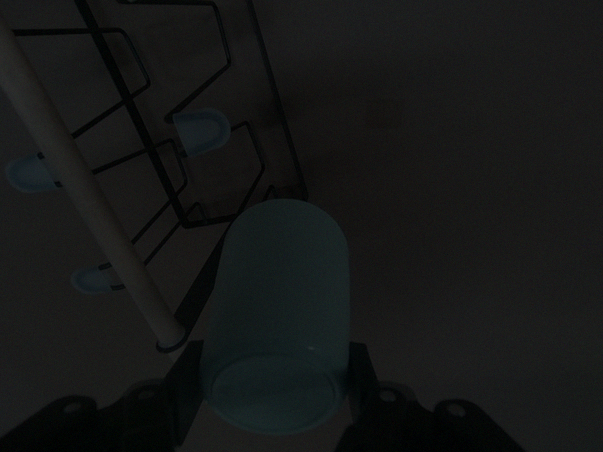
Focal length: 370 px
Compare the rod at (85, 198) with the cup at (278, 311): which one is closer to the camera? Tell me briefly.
The closer one is the cup.
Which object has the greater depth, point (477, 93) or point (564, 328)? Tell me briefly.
It would be point (564, 328).
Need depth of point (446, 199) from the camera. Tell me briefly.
33.3 cm.
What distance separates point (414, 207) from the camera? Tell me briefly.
Looks like 34.0 cm.
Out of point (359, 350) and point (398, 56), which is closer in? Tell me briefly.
It looks like point (359, 350) is nearer.
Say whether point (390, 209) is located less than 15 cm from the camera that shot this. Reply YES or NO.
NO.
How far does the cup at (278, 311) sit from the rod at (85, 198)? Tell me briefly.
It's about 9.9 cm.
